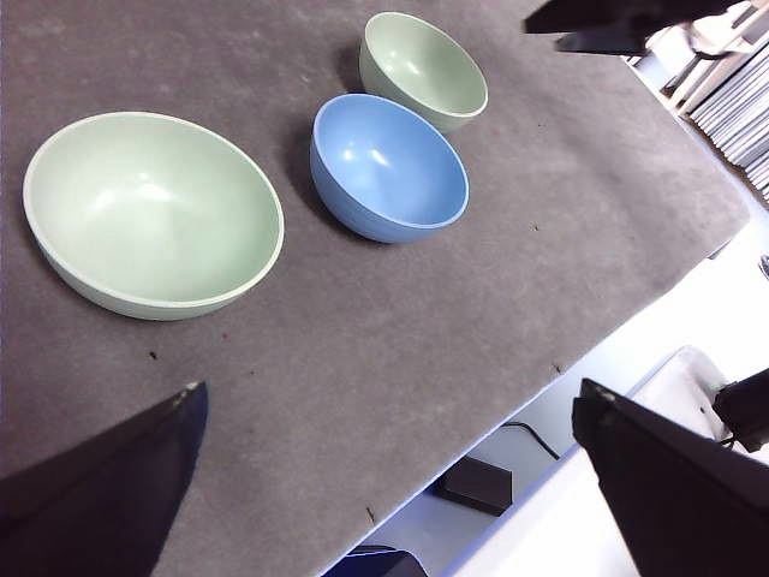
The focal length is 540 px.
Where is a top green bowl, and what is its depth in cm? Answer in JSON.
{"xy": [415, 66], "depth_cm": 61.5}
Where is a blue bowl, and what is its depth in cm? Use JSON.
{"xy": [388, 174], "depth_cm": 50.0}
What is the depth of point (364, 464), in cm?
34.7
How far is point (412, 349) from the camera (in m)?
0.41
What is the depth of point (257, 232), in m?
0.36
